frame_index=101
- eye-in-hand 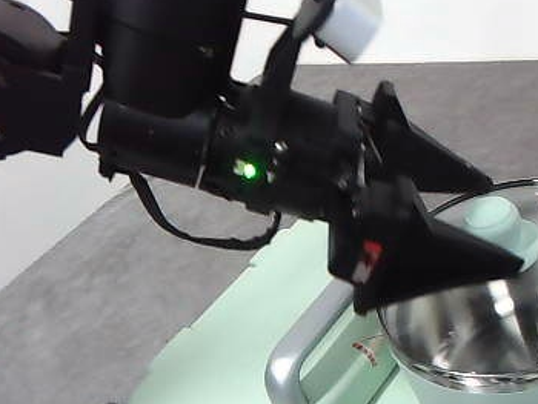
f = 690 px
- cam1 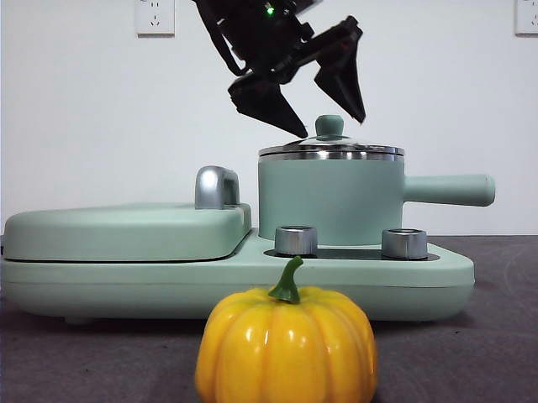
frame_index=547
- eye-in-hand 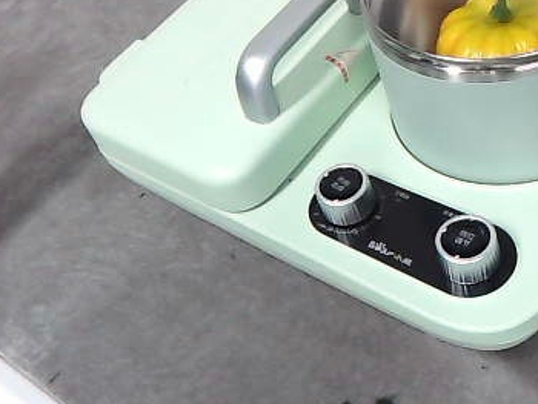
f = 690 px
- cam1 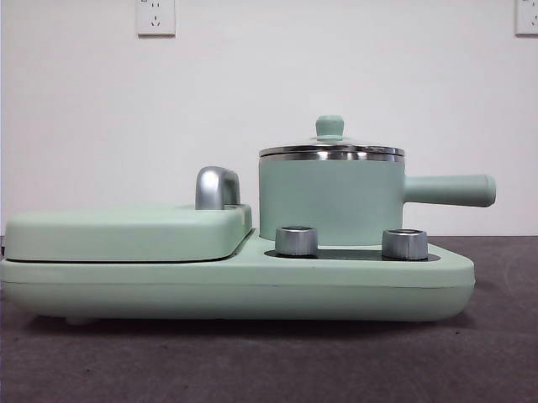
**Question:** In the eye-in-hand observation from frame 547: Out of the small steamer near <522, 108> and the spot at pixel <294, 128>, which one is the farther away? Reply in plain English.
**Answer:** Of the pair the small steamer near <522, 108> and the spot at pixel <294, 128>, the one farther out is the spot at pixel <294, 128>.

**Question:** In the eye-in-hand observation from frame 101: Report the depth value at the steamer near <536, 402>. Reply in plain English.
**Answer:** The steamer near <536, 402> has a depth from the camera of 32.0 cm.

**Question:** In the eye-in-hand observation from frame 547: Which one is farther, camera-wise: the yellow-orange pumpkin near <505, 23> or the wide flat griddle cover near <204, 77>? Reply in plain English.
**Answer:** Of the yellow-orange pumpkin near <505, 23> and the wide flat griddle cover near <204, 77>, the one farther from the camera is the wide flat griddle cover.

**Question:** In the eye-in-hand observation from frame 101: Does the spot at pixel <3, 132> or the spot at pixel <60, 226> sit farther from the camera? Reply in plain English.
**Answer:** Ranking the spot at pixel <3, 132> and the spot at pixel <60, 226> by depth, the farther comes out as the spot at pixel <60, 226>.

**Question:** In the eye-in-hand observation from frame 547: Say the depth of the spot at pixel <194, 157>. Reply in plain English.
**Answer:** From where the picture was taken, the spot at pixel <194, 157> is about 44.5 cm away.

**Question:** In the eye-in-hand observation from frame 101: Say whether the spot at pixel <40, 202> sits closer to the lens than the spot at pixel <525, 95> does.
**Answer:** No

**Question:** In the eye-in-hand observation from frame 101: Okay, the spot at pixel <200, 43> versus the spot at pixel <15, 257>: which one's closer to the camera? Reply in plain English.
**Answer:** From the camera's viewpoint, the closer of the spot at pixel <200, 43> and the spot at pixel <15, 257> is the spot at pixel <200, 43>.

